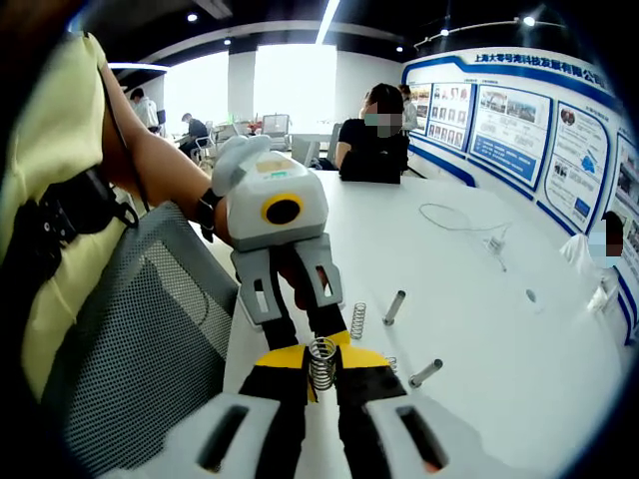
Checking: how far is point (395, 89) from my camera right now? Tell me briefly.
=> It's roughly 0.733 meters from the lens.
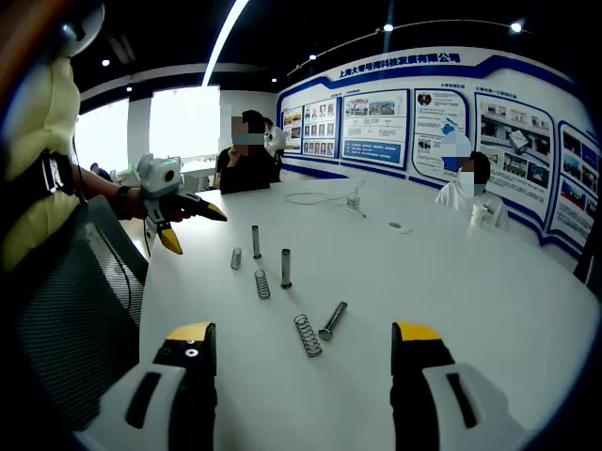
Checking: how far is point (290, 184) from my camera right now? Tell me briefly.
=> It's roughly 0.970 meters from the lens.
